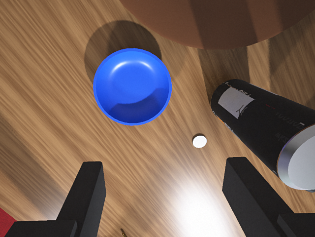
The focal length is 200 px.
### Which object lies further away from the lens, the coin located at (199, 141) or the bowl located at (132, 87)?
coin

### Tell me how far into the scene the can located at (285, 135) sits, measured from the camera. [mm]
136

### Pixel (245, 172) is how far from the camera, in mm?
98

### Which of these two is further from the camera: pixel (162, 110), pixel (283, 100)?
pixel (162, 110)

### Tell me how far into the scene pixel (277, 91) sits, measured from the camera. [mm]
261

